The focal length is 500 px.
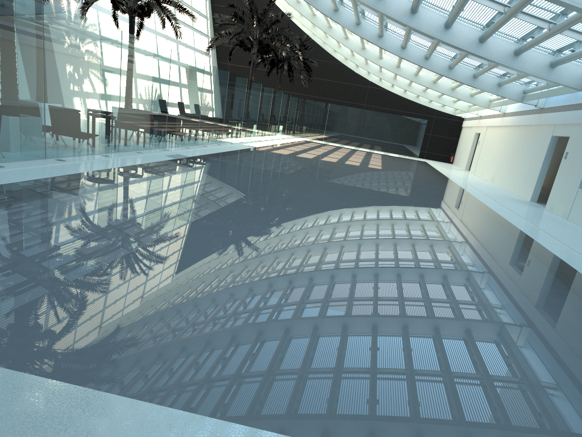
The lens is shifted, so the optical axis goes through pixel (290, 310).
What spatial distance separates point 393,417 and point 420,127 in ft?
118

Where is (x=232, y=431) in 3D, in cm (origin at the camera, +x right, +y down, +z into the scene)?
(-31, 63, 261)

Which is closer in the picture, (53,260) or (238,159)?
(53,260)

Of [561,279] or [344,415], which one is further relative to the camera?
[561,279]

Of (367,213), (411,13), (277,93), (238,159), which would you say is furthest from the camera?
(277,93)

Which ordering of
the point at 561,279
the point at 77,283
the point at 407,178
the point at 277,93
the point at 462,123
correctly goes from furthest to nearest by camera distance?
the point at 462,123 → the point at 277,93 → the point at 407,178 → the point at 561,279 → the point at 77,283

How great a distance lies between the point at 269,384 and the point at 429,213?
9.26 m

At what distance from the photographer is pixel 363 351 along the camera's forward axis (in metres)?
3.80

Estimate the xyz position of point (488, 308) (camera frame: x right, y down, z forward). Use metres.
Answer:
(2.13, -0.03, 5.33)

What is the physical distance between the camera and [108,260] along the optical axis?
4.81m

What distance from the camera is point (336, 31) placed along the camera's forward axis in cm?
2403

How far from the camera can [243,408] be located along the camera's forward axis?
2822 mm

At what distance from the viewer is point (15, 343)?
3.08 metres

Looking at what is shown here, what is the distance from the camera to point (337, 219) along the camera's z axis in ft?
28.6

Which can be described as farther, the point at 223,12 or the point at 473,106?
the point at 223,12

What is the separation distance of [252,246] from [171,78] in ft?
34.0

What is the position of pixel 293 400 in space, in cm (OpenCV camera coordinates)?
(2, 54, 299)

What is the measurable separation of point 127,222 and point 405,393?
440 cm

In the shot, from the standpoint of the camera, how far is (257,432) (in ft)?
8.64

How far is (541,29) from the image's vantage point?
445 inches

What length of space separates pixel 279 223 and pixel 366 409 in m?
5.08

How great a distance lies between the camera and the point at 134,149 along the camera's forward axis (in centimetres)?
1290

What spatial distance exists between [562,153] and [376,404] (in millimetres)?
29624
